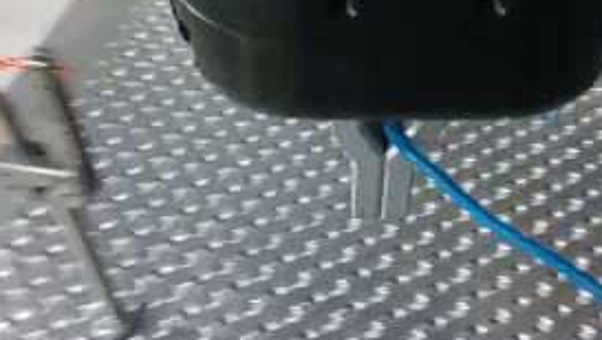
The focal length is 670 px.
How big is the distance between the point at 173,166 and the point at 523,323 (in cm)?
21.1

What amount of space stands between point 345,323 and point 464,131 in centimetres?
15.3

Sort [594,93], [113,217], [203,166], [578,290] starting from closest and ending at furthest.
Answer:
[578,290]
[113,217]
[203,166]
[594,93]

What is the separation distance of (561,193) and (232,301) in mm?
196

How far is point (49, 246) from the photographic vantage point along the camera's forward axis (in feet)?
1.178

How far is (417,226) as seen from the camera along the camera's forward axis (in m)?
0.366

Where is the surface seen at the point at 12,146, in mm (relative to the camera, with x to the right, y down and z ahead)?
(-95, -8, 226)

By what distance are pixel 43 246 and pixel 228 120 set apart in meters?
0.130

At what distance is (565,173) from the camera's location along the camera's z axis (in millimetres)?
391

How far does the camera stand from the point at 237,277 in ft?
1.131

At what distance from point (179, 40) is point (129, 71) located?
0.045m

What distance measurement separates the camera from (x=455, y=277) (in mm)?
349

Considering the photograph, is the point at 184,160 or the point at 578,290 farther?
the point at 184,160

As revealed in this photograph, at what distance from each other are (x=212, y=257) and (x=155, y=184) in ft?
0.204

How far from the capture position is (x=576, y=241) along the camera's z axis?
358 mm

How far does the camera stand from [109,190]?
1.257 feet

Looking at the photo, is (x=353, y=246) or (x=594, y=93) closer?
(x=353, y=246)

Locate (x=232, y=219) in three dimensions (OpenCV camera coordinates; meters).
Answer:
(-0.037, 0.027, 0.369)

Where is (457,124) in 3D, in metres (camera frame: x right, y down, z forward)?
(0.099, -0.029, 0.419)

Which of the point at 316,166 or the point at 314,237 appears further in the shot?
the point at 316,166

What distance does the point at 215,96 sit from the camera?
43.6 cm

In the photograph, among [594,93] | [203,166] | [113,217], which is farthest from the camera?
[594,93]

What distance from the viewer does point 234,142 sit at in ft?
1.339
